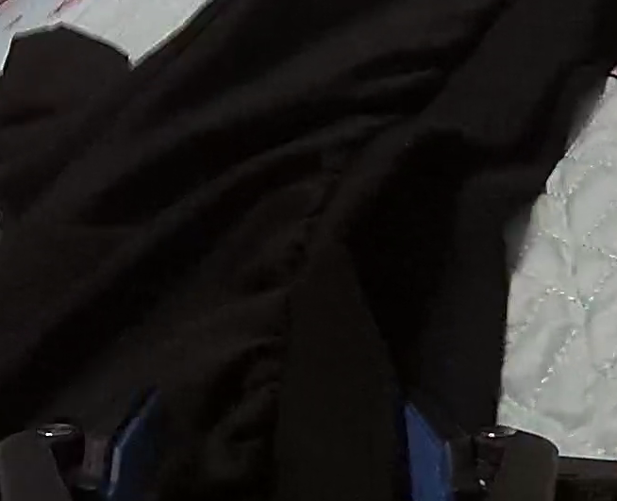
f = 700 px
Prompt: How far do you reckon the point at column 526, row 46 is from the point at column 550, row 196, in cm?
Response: approximately 5.5 cm

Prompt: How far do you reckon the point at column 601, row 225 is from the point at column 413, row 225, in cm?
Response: approximately 5.6 cm

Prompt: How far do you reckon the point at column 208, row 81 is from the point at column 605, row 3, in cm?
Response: approximately 14.0 cm

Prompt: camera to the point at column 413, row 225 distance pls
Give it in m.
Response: approximately 0.184 m

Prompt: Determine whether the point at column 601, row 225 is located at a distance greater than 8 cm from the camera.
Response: yes

